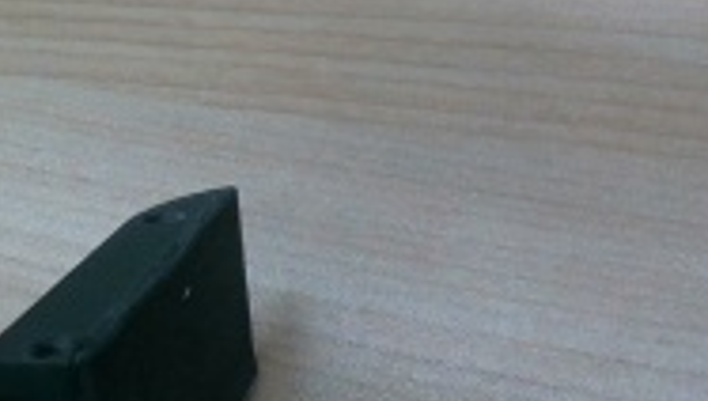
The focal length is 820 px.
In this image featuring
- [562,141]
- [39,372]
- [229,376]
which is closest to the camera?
[39,372]

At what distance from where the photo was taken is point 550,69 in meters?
0.123

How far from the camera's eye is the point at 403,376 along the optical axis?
4.15 inches

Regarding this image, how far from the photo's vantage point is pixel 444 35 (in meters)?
0.129

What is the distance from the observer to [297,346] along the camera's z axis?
0.109 m

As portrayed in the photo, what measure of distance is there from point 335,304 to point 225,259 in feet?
0.088

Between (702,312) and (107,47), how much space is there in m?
0.098

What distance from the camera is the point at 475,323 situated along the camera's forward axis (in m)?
0.107

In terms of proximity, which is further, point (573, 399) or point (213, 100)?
point (213, 100)

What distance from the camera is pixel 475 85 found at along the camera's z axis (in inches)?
4.87

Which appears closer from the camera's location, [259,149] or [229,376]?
[229,376]

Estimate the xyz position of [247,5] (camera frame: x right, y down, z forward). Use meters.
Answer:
(-0.016, -0.031, 0.136)

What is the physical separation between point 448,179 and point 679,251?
0.111 feet

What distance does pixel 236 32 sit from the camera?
0.439 feet

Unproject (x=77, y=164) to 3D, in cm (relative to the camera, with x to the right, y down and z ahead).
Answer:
(-3.9, -0.5, 12.6)

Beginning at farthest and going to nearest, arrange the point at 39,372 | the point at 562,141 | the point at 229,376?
the point at 562,141
the point at 229,376
the point at 39,372

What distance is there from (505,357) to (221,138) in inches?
2.07

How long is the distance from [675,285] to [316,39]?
0.217 feet

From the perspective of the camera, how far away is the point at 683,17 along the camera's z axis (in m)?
0.124

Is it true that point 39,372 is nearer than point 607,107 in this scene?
Yes

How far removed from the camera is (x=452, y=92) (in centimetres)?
12.4

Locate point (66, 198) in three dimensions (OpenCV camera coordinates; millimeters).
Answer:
(-40, 0, 123)

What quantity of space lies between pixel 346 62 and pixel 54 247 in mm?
49
